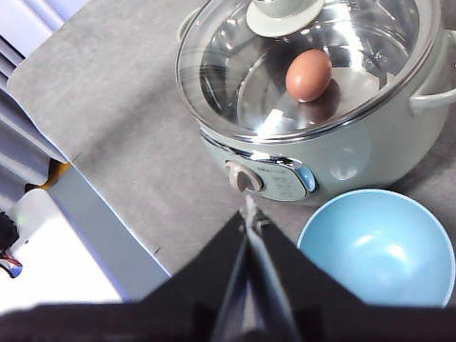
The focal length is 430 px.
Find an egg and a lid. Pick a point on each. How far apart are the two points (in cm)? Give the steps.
Egg: pixel (309, 71), depth ≈ 41.8 cm
Lid: pixel (355, 0), depth ≈ 43.6 cm
Gap in the image plane ≈ 8.9 cm
Depth gap = 43.6 - 41.8 = 1.8 cm
Distance = sqrt(gap in the image plane^2 + depth gap^2) = sqrt(8.9^2 + 1.8^2) = 9.1 cm
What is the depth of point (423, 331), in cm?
5.4
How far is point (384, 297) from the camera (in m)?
0.353
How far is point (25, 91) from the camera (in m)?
0.755
